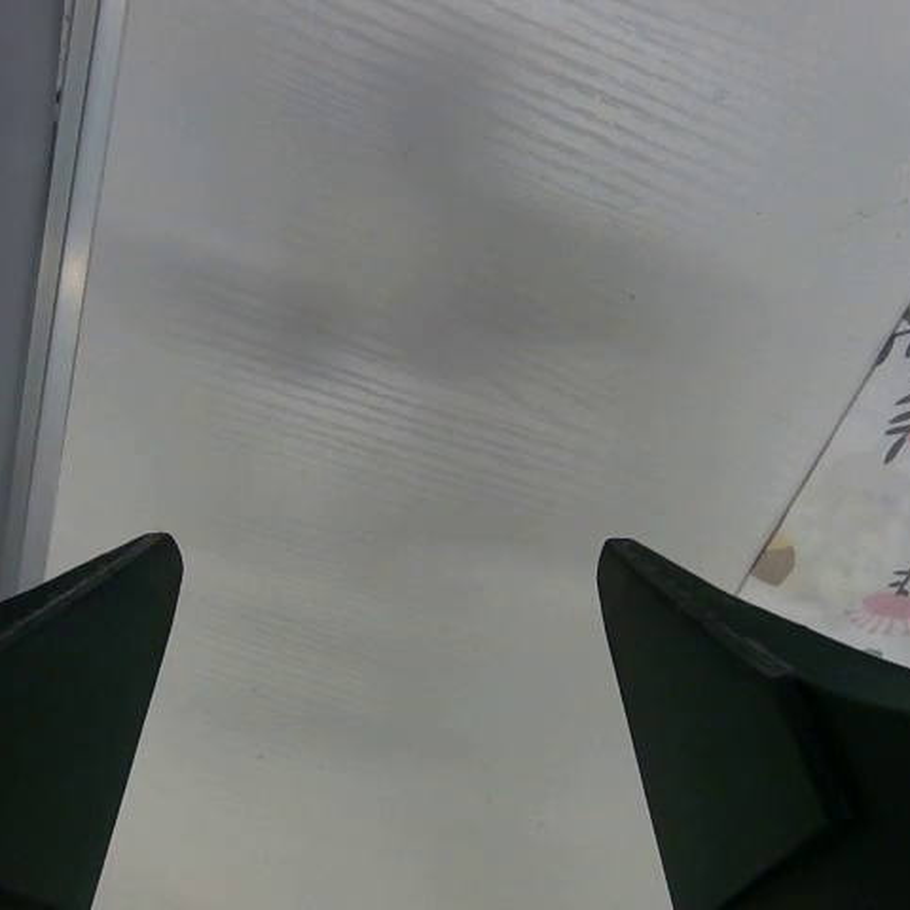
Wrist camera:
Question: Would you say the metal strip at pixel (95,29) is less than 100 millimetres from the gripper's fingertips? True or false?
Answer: false

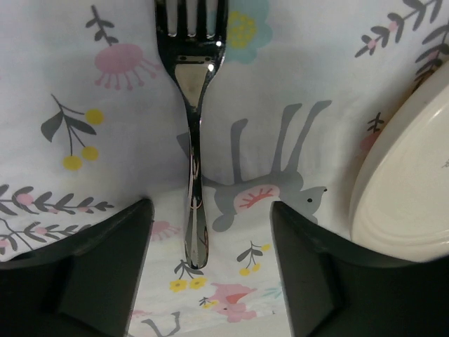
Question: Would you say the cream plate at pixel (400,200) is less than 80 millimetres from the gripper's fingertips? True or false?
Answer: false

